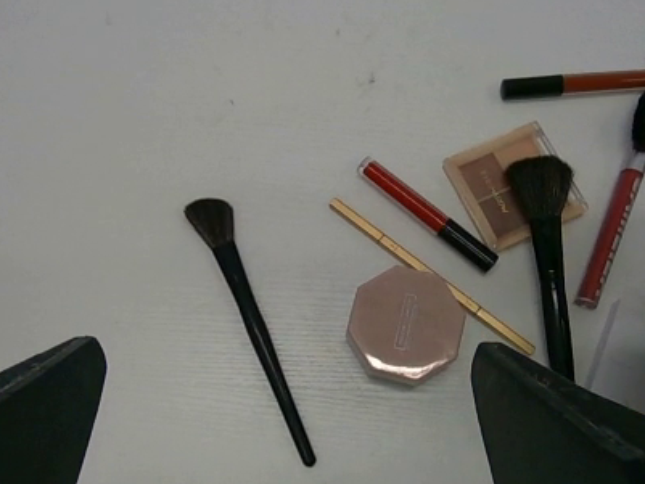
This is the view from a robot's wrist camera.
[request] Range to the point at (399, 269)?
[reply] around 14.1 in
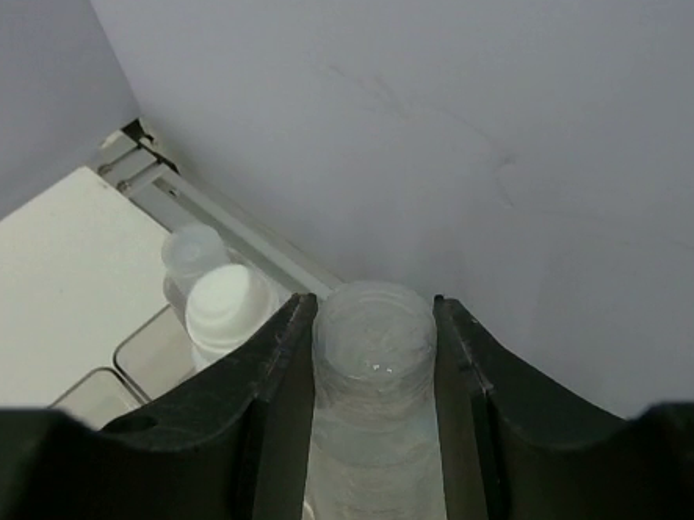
[request] Range to the point at (351, 163)?
[reply] around 13.4 in
